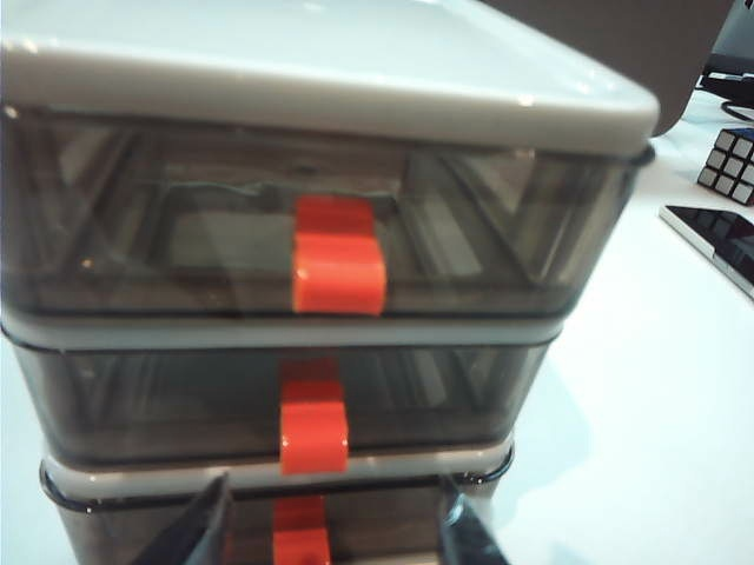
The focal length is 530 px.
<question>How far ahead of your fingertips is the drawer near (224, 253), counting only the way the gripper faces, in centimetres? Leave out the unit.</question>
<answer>3.1</answer>
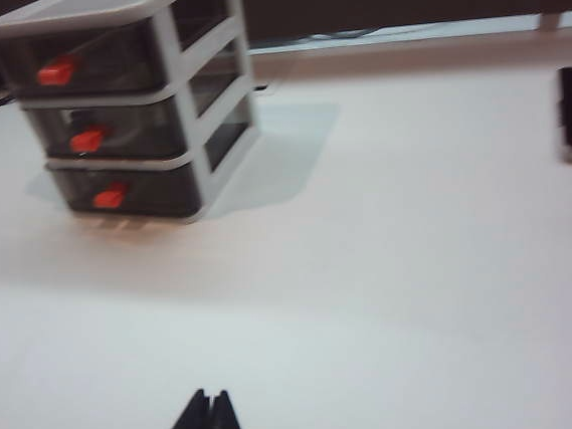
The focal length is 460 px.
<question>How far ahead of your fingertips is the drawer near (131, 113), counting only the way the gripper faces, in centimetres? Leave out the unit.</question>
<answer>24.2</answer>
